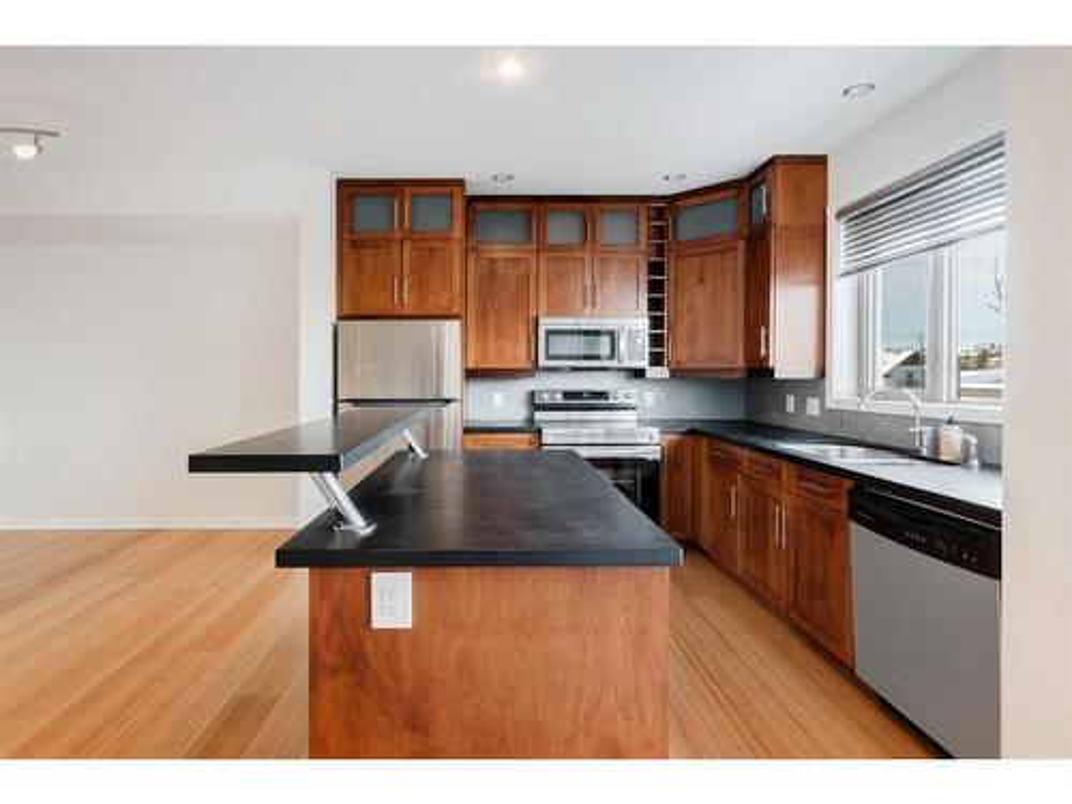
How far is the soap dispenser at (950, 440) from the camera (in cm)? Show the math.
Edge pixels: (951, 417), (949, 463)
Physical size ~ 18.1 cm
Size in the image = sqrt((951 - 949)**2 + (463 - 417)**2) = 46 px
Focal length ~ 600 px
Depth = focal length * physical size / size in the image = 600 * 18.1 / 46 = 236.1 cm
